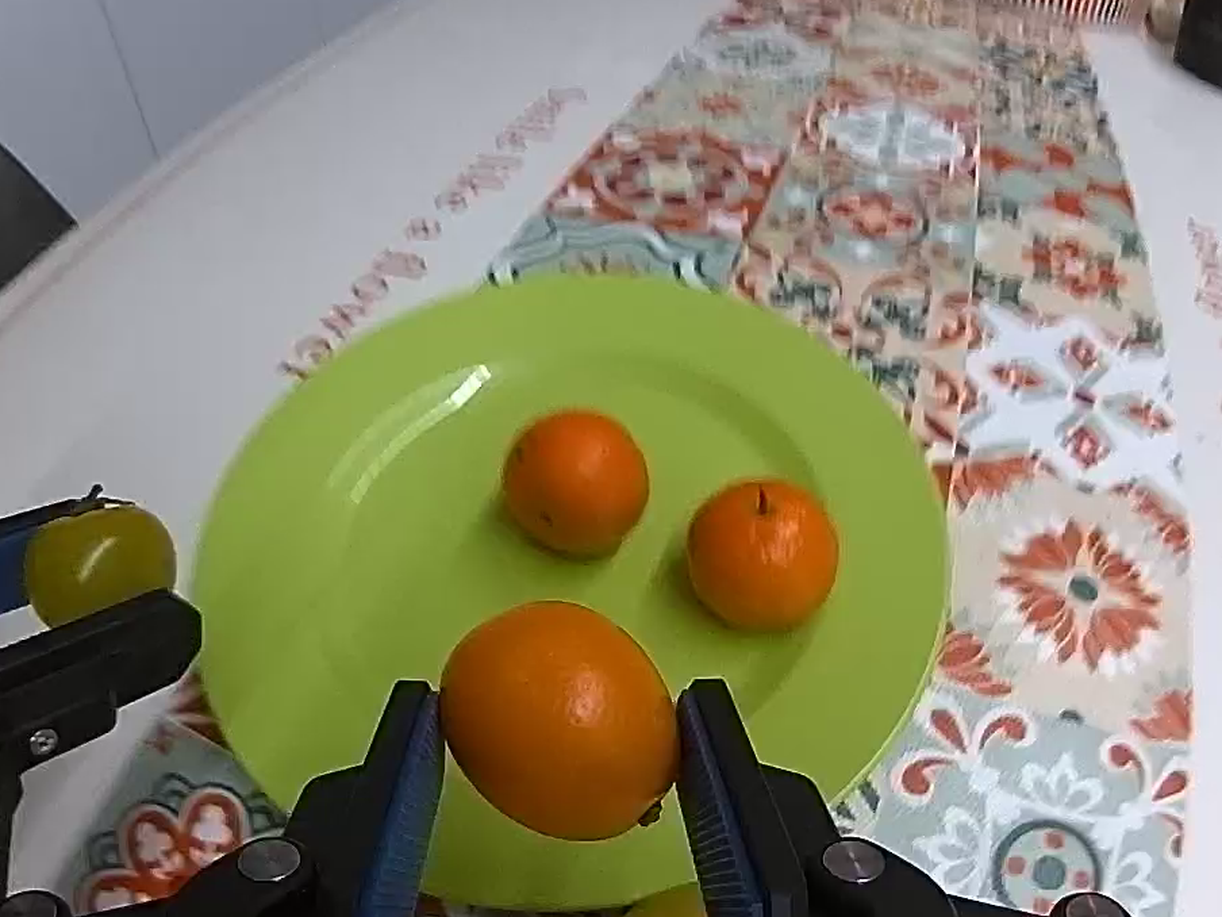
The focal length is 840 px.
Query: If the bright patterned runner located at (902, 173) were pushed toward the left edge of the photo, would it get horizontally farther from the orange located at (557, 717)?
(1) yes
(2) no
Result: 2
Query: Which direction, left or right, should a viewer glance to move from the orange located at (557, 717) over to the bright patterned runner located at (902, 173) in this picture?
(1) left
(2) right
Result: 2
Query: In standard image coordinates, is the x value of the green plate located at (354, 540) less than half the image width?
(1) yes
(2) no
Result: 1
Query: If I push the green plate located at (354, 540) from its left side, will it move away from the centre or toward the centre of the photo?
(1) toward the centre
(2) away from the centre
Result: 1
